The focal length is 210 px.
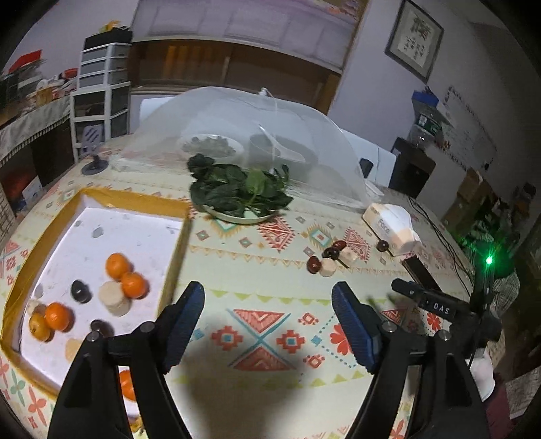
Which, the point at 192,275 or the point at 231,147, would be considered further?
the point at 231,147

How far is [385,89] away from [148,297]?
181.6 centimetres

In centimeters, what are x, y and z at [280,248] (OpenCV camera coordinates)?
(2.1, 3.4, 35.7)

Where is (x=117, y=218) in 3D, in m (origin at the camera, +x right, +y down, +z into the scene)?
(-0.262, -0.017, 0.291)

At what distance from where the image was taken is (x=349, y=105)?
125.7 centimetres

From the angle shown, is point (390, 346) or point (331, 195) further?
point (331, 195)

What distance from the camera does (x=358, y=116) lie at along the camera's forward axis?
1310mm

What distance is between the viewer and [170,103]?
41.2 cm

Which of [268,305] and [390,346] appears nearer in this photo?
[390,346]

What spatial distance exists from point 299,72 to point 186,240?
1.486 meters

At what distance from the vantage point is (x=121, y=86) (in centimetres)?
87.7

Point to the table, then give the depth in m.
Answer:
(271,338), 0.233 m

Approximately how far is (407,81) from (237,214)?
179.2 cm

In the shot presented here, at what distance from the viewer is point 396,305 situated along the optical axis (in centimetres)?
32.0

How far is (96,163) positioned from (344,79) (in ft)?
4.977

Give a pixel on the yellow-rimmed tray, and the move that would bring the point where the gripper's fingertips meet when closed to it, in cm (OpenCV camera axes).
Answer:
(135,199), offset (-22.5, -8.4, 16.7)

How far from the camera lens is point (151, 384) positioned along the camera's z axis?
0.043 meters

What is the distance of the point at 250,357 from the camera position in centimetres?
20.8

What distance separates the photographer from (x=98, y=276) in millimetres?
210
